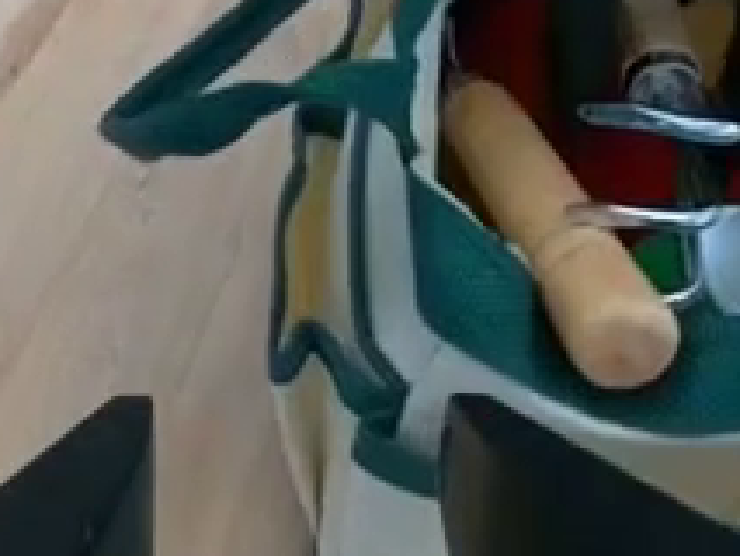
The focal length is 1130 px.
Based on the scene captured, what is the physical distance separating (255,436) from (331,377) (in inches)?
4.11

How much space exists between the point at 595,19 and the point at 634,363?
0.086 metres

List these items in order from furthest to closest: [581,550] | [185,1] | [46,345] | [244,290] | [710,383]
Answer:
[185,1] > [244,290] > [46,345] > [710,383] > [581,550]

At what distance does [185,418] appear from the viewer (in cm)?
30.7

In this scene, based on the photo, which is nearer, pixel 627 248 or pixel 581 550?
pixel 581 550

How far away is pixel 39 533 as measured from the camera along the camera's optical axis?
0.073 meters

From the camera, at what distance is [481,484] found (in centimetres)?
9.6

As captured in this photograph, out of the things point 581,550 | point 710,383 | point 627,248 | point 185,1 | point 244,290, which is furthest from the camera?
point 185,1

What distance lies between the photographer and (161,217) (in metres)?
0.348

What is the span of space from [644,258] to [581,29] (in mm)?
57

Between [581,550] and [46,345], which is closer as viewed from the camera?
[581,550]

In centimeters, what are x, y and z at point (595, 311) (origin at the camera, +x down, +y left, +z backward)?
(0.5, -3.2, -17.4)

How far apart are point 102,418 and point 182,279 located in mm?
240

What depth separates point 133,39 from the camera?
394mm

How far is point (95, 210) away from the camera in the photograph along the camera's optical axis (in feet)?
1.126

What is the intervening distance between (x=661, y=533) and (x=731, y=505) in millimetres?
123

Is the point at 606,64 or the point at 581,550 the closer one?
the point at 581,550

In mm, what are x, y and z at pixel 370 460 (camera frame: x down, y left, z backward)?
(33, 1, -207)

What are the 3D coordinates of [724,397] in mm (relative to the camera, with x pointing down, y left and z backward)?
(18, -51, -179)

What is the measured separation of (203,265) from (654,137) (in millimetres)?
153

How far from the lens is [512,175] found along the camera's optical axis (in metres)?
0.211

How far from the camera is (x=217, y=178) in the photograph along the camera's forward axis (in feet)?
1.189

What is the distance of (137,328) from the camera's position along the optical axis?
1.051 feet
